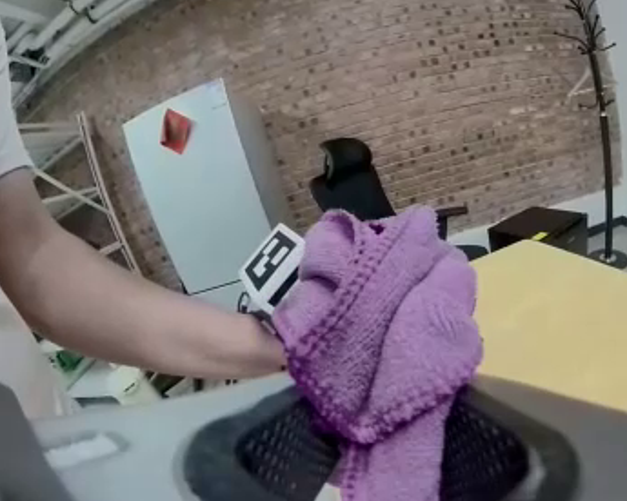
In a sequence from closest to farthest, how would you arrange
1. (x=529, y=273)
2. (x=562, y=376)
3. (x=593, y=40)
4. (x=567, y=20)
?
(x=562, y=376), (x=529, y=273), (x=593, y=40), (x=567, y=20)

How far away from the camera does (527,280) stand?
1.507ft

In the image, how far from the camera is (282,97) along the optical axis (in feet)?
5.112

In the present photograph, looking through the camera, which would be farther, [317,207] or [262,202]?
[317,207]

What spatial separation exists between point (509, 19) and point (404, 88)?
909 mm

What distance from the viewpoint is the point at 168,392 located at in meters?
1.758

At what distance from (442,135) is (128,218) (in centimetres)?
230.7

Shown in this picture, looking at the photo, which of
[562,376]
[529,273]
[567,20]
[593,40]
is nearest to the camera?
[562,376]

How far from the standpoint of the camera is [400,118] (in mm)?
1497

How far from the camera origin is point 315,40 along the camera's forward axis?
141.0cm

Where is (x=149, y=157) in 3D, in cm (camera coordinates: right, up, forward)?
(-73.4, 39.5, 114.2)

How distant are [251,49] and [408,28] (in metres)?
0.962

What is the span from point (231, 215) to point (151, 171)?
0.421m

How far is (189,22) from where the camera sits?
145.9cm

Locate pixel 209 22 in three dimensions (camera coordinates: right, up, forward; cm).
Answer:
(-73.6, 141.4, 144.6)

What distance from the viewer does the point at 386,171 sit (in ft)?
5.332

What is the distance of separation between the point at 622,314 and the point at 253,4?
7.129 ft

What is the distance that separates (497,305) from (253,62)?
1.805m

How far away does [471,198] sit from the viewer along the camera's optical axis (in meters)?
1.593

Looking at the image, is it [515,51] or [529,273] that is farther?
[515,51]

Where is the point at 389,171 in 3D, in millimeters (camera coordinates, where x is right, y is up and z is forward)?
(465, 498, 1622)

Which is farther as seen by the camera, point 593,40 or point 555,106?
point 555,106

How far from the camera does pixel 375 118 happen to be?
152.4cm
